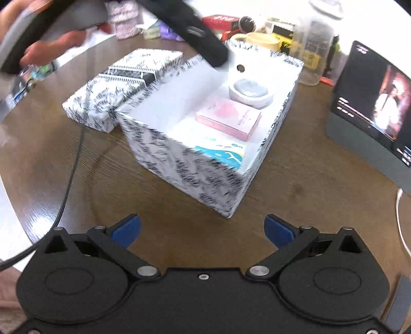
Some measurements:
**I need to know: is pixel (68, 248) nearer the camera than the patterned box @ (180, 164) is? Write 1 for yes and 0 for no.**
1

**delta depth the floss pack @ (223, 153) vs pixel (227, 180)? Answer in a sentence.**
Relative to the camera, the floss pack @ (223, 153) is deeper than pixel (227, 180) by 116 mm.

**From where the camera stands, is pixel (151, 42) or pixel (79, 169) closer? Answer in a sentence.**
Weighing pixel (151, 42) against pixel (79, 169) for camera distance, the nearer is pixel (79, 169).

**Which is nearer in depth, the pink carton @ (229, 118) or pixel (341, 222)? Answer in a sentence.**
Comparing the pink carton @ (229, 118) and pixel (341, 222), the smaller distance from the camera belongs to pixel (341, 222).

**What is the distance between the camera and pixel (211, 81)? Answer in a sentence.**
The estimated depth of pixel (211, 81) from the camera is 326 mm.

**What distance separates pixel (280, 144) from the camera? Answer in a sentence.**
The depth of pixel (280, 144) is 291 mm.

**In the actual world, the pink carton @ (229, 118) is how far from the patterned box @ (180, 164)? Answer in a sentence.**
The pink carton @ (229, 118) and the patterned box @ (180, 164) sit about 146 mm from each other.

